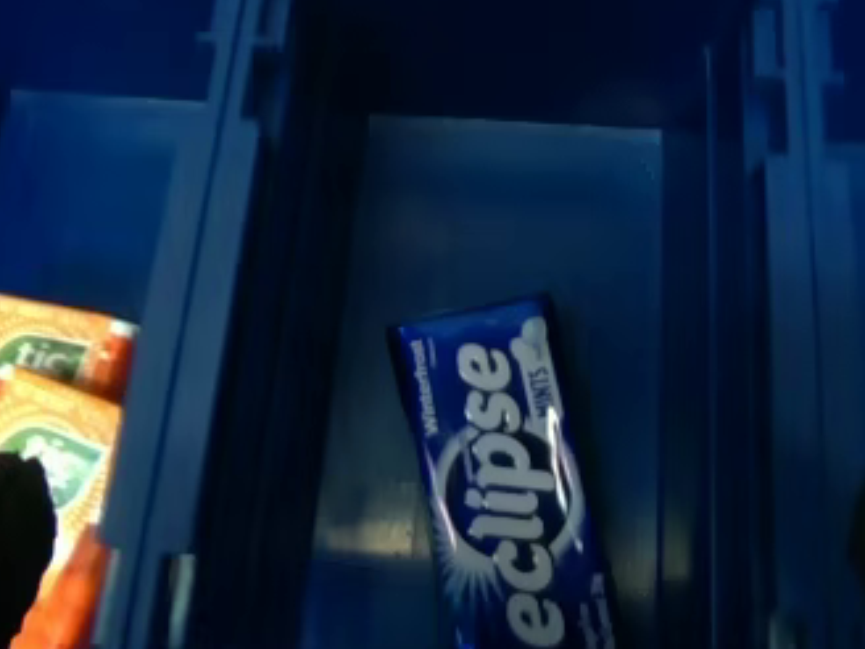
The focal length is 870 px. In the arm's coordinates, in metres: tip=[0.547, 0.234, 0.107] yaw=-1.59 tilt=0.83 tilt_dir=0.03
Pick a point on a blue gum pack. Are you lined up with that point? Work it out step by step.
Blue gum pack: at (507, 468)
Going straight down, the gripper lands at: (482, 481)
Gap right in the image: about 0.005 m
Gap up in the image: about 0.002 m
Image right, in the arm's axes = (cos(yaw), sin(yaw)) = (cos(-1.59), sin(-1.59)) = (-0.019, -1.000)
Image up, in the arm's axes = (-sin(yaw), cos(yaw)) = (1.000, -0.019)
Move = gap right * image right + gap up * image up = 0.005 * (-0.019, -1.000) + 0.002 * (1.000, -0.019) = (0.002, -0.005) m
Target = tip + move = (0.547, 0.234) + (0.002, -0.005) = (0.549, 0.229) m
Distance to move = sqrt(0.002^2 + (-0.005)^2) = 0.005 m
Lined up (within 0.02 m)? 0.005 < 0.02, so yes
